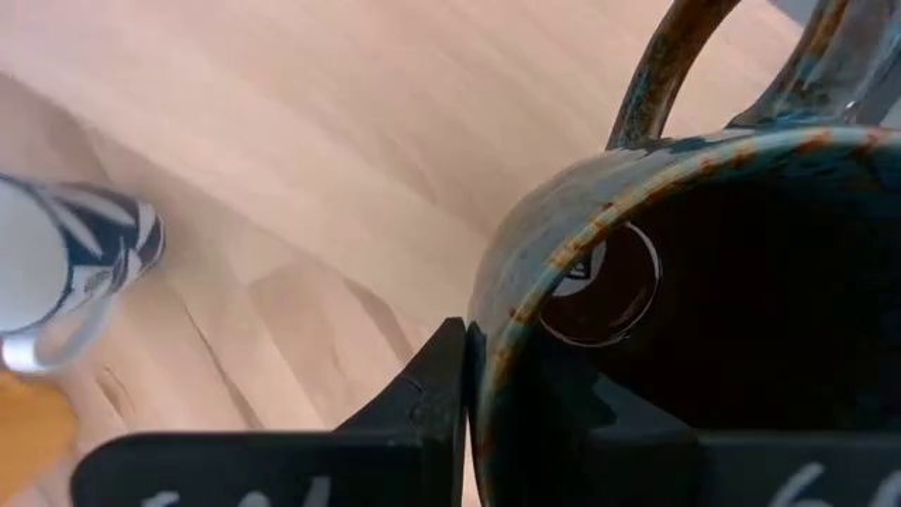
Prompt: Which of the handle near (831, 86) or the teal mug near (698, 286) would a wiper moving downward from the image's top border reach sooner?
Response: the handle

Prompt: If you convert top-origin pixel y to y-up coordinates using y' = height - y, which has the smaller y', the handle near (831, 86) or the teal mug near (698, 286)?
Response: the teal mug

